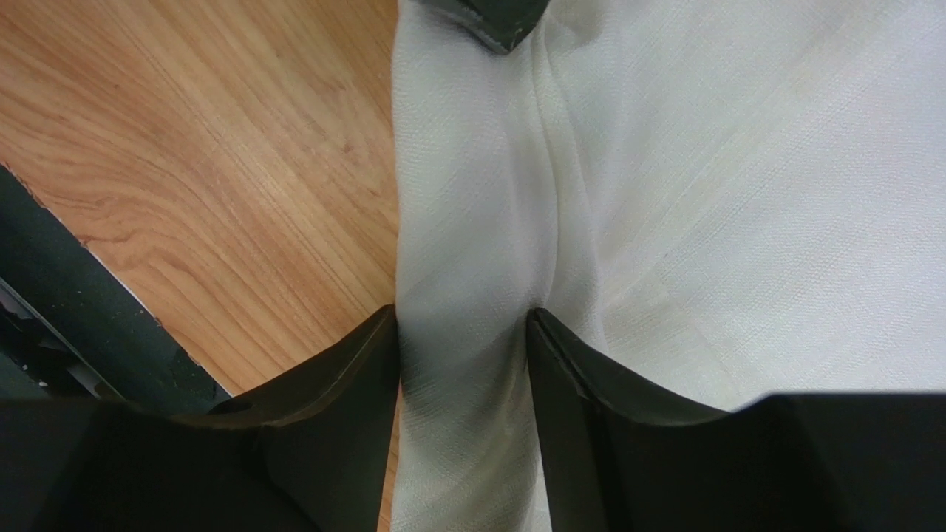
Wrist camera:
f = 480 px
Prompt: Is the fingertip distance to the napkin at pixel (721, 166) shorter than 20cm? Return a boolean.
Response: True

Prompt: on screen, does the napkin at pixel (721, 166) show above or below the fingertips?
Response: Above

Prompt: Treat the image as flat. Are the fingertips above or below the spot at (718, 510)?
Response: Above

